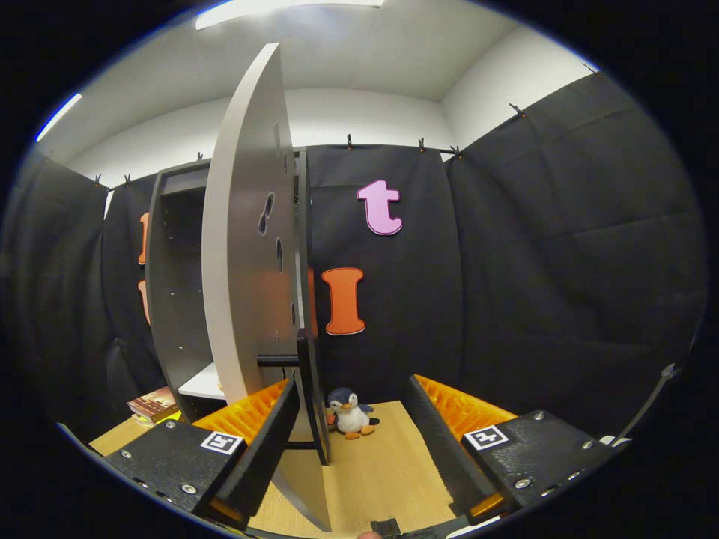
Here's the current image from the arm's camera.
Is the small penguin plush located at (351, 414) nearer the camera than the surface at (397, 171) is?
Yep.

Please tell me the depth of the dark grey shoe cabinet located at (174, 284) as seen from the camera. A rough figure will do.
50 centimeters.

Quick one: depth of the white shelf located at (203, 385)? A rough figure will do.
Around 46 centimeters.

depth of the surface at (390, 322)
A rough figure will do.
The depth is 102 centimeters.

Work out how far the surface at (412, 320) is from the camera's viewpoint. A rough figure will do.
It's about 102 centimeters away.

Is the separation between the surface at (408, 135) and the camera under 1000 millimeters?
Nope.

